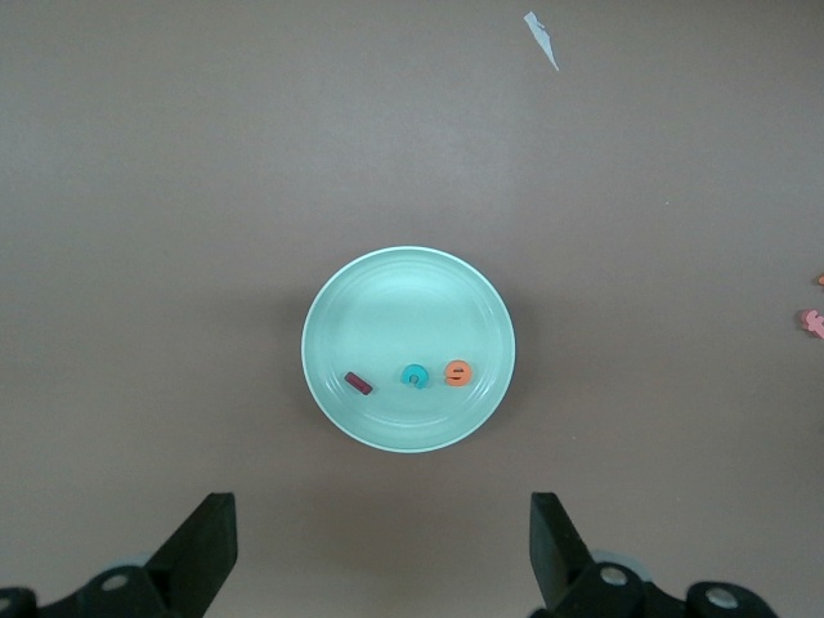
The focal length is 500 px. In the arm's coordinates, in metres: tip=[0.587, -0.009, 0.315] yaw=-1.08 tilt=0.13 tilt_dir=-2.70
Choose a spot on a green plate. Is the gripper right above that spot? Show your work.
Green plate: at (402, 308)
Going straight down, the gripper lands at: (406, 306)
Gap right in the image ≈ -0.005 m
Gap up in the image ≈ -0.002 m
Image right, in the arm's axes = (cos(yaw), sin(yaw)) = (cos(-1.08), sin(-1.08)) = (0.471, -0.882)
Image up, in the arm's axes = (-sin(yaw), cos(yaw)) = (0.882, 0.471)
Move = gap right · image right + gap up · image up = -0.005 · (0.471, -0.882) + (-0.002) · (0.882, 0.471) = (-0.004, 0.003) m
Goal = tip + move = (0.587, -0.009) + (-0.004, 0.003) = (0.583, -0.006) m
Distance to move = √((-0.004)² + 0.003²) = 0.005 m
Lined up (within 0.02 m)? 0.005 < 0.02, so yes
